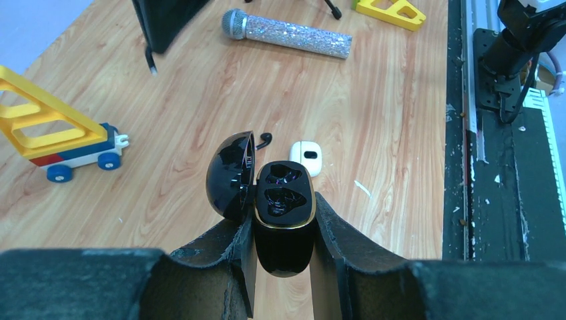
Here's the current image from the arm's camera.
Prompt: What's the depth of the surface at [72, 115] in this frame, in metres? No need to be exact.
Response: 0.33 metres

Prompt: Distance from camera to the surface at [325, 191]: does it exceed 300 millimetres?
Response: yes

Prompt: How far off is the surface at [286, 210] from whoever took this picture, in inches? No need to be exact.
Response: 4 inches

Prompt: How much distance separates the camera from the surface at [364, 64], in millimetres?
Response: 515 millimetres

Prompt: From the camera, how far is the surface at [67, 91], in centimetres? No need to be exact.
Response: 47 centimetres

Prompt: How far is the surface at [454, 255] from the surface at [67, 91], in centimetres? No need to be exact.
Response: 64 centimetres

